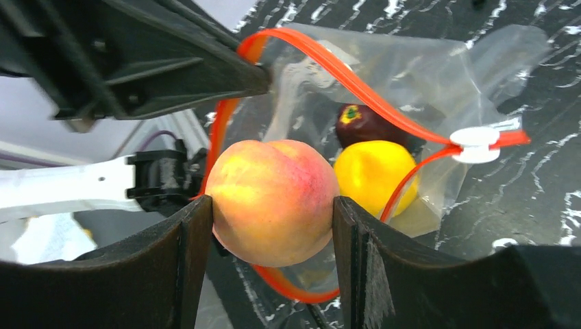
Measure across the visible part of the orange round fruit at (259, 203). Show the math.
Physical span ≈ 5.5 cm
Edge pixels: (213, 203), (332, 203)
Apparent span = 332 - 213 = 119 px
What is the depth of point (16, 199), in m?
0.342
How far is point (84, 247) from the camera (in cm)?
64.5
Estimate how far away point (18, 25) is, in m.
0.119
